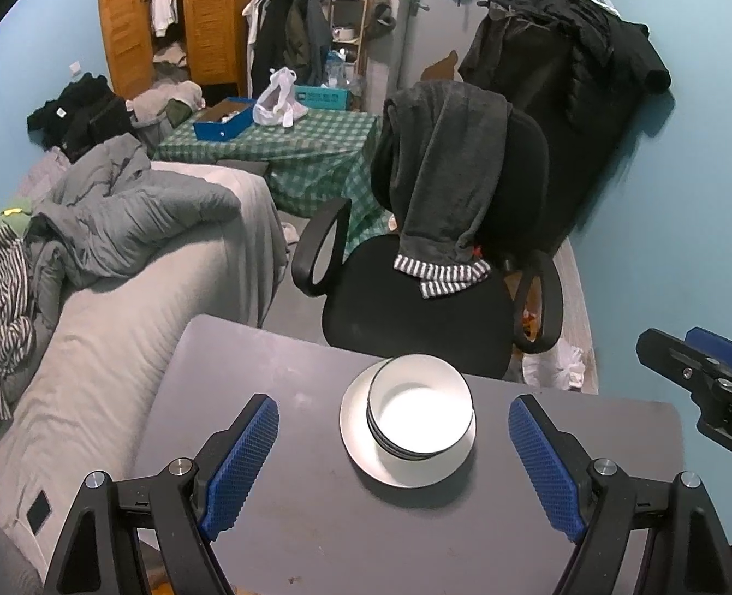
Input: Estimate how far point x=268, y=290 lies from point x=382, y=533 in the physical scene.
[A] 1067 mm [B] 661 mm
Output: A
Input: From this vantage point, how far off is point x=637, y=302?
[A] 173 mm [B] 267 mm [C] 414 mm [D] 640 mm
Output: D
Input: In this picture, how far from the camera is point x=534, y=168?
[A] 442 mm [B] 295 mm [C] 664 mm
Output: C
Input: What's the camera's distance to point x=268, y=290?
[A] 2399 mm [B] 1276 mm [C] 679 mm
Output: B
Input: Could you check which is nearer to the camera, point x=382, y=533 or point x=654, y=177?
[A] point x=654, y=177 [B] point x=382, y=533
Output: B
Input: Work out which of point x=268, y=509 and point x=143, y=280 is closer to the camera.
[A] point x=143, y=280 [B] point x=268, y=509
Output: B
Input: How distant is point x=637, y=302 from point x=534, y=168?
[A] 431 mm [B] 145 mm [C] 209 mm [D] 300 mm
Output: A
